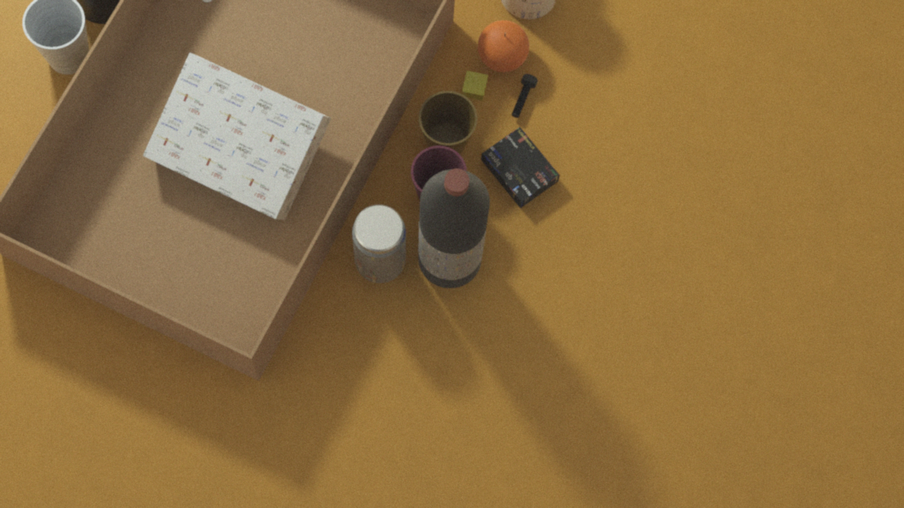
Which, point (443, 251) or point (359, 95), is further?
point (359, 95)

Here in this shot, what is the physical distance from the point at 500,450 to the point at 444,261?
0.269 meters

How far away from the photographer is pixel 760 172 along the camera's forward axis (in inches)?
95.27

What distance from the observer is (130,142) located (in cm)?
240.3

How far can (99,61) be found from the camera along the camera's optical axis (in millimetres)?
2357

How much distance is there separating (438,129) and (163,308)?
46.1 cm

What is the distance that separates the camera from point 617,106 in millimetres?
2445

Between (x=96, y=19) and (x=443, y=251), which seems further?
(x=96, y=19)

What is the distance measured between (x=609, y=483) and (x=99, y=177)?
823mm

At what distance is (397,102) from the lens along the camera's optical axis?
2.350 meters

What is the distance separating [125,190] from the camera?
2381 mm

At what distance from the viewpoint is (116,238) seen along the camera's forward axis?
2359 millimetres

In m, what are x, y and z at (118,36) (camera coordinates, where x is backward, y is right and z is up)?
(-2.384, -0.466, 0.305)

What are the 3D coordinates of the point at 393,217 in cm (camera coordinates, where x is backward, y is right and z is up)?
(-223.5, -7.6, 4.8)

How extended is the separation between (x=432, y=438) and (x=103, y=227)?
0.543 m

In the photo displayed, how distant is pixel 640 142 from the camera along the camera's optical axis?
2.429m
